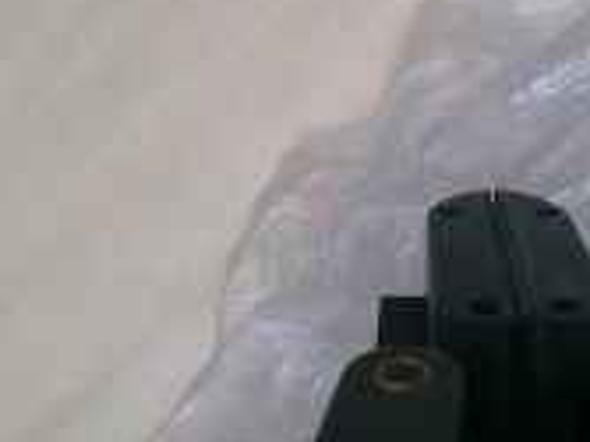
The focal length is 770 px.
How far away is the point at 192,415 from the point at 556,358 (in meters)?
0.088

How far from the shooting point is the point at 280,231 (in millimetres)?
155

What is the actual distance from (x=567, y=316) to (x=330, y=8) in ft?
0.341

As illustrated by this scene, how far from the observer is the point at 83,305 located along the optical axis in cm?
16.8

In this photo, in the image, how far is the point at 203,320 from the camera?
0.512 feet

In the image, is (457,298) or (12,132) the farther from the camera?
(12,132)

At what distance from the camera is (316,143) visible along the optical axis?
0.156m

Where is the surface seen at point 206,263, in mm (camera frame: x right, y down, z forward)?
(-17, 9, 159)

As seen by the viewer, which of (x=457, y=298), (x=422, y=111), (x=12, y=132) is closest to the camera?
(x=457, y=298)

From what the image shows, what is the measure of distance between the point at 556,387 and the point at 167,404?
0.094 meters

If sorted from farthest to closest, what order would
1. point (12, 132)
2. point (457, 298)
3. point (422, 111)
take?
point (12, 132) > point (422, 111) > point (457, 298)

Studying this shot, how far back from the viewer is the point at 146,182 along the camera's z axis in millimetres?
170

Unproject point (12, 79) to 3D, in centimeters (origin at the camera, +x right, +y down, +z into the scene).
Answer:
(-6.3, -3.2, 19.2)

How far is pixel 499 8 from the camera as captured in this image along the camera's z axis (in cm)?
14.7

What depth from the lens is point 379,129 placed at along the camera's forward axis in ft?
0.497

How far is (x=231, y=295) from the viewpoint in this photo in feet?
0.508

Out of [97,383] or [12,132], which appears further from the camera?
[12,132]

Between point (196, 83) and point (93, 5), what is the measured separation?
0.117 ft

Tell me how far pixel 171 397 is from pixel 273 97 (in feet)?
0.208

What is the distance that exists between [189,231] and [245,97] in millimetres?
30

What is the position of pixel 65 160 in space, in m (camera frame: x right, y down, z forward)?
(-0.049, -0.013, 0.180)

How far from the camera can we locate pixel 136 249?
167 millimetres
